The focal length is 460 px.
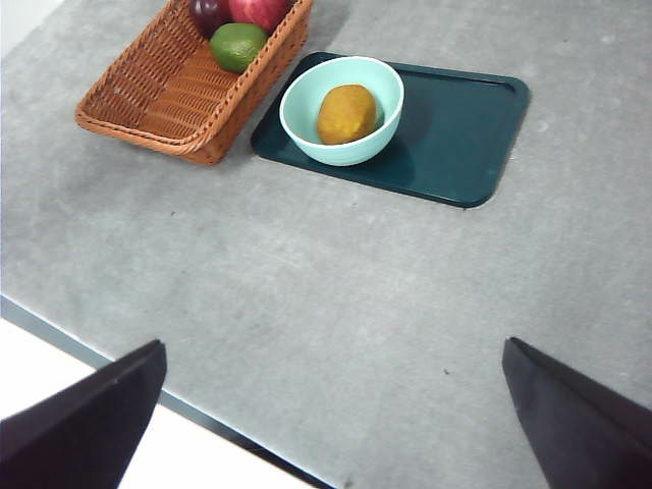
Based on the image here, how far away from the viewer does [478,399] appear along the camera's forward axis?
1.102 feet

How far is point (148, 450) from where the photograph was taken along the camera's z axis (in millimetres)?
372

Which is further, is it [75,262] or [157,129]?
[157,129]

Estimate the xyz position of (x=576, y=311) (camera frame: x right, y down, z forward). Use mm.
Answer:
(185, 52, 353)

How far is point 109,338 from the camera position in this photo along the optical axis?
0.429 meters

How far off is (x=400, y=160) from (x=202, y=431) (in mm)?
303

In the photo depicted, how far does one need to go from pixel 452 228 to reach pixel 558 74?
21.0cm

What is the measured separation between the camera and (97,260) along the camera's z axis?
48.0cm

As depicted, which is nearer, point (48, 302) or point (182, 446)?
point (182, 446)

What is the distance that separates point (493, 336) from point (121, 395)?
0.309 m

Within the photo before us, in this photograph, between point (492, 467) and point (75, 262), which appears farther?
point (75, 262)

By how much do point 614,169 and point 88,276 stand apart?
511mm

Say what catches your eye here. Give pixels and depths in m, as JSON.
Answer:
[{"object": "dark rectangular tray", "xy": [458, 122], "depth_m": 0.465}, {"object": "mint-green ceramic bowl", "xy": [307, 122], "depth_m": 0.478}, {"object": "wicker basket", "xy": [164, 92], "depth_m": 0.584}, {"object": "small orange-brown fruit", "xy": [346, 113], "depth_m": 0.441}]

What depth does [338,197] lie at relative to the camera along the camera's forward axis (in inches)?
17.99

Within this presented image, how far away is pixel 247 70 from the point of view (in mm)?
484

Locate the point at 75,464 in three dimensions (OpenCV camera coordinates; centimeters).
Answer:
(-4.9, 4.2, 8.8)

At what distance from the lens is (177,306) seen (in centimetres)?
43.1

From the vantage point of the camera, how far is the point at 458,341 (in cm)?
36.0
